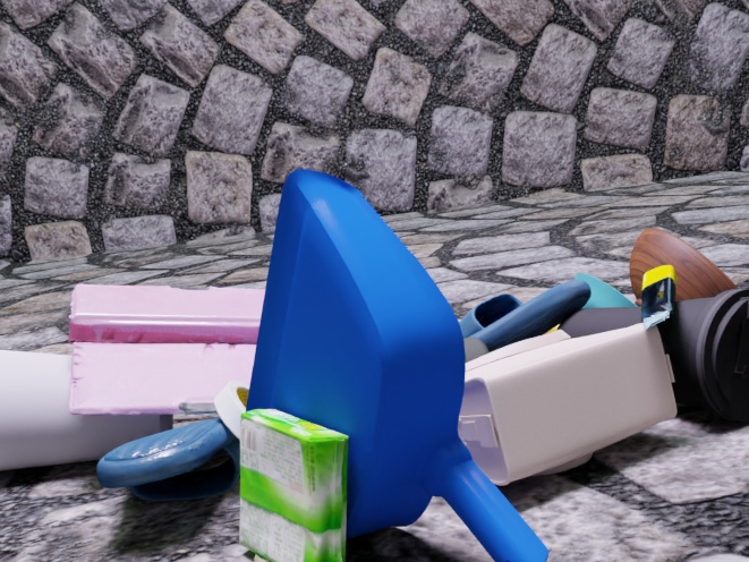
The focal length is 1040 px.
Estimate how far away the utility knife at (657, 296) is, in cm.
83.6
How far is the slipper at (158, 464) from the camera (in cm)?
81.2
